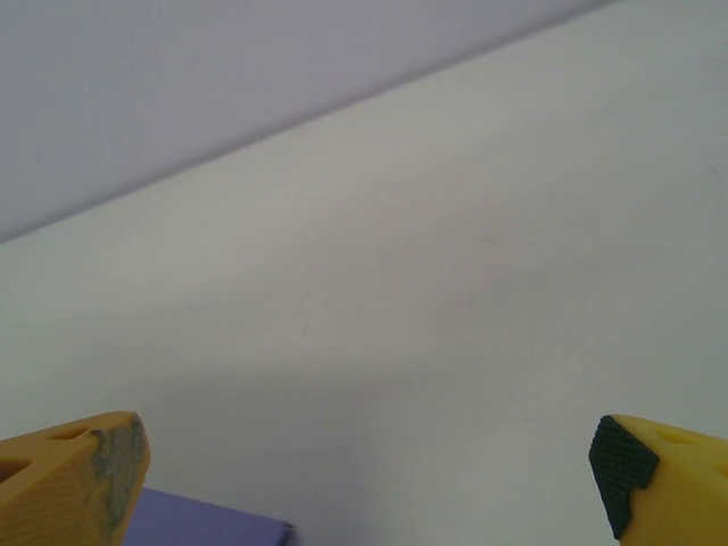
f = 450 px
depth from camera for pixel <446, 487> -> 25.7 centimetres
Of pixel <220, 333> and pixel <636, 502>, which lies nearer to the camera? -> Pixel <636, 502>
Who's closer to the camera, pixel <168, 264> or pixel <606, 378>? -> Pixel <606, 378>
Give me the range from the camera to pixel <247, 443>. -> 31.4 centimetres
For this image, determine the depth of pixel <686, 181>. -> 30.9 centimetres
